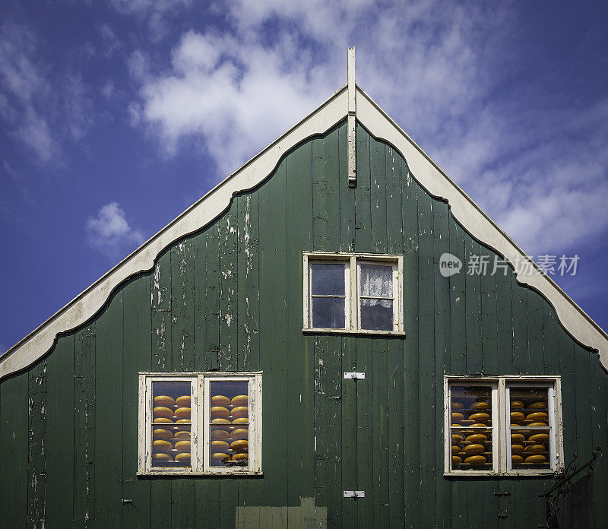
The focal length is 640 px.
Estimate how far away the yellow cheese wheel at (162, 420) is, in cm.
907.0
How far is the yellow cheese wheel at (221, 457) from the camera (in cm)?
909.4
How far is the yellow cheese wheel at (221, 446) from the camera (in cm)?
911.7
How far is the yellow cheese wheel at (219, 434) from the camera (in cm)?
912.5
